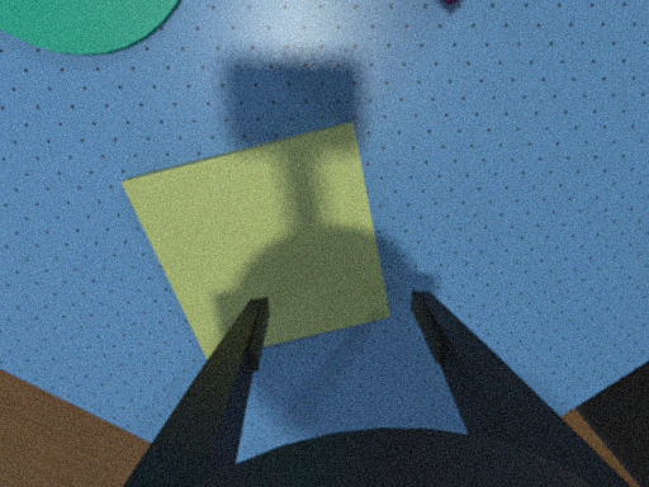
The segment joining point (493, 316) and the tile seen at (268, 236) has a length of 126 millimetres.
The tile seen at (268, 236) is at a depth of 161 millimetres.
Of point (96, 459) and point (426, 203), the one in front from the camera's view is point (426, 203).
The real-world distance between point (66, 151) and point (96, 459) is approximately 1850 millimetres.
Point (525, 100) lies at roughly 151 millimetres from the camera.
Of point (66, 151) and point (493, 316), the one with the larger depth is point (493, 316).
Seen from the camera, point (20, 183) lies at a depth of 151 millimetres.
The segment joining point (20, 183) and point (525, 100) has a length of 208 millimetres.
